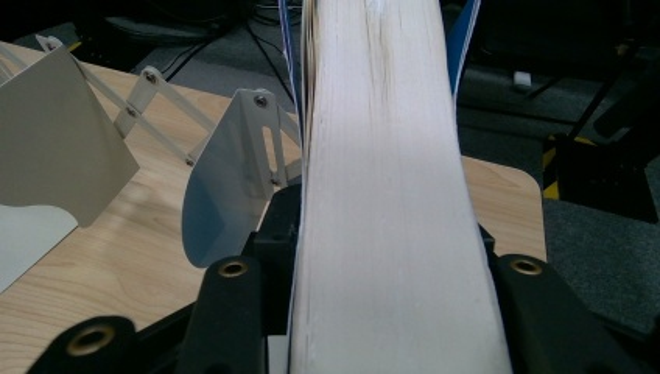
point (584, 262) range from camera	105.2 cm
depth to point (153, 35)	168.6 cm
range offset point (162, 66) behind point (22, 303)	131.1 cm
point (153, 35) / point (22, 303) distance	176.6 cm
direct distance point (168, 332)–point (595, 137)	170.3 cm
farther from camera (point (168, 332) vs point (595, 137))	Point (595, 137)
point (218, 198) camera distance	22.5 cm
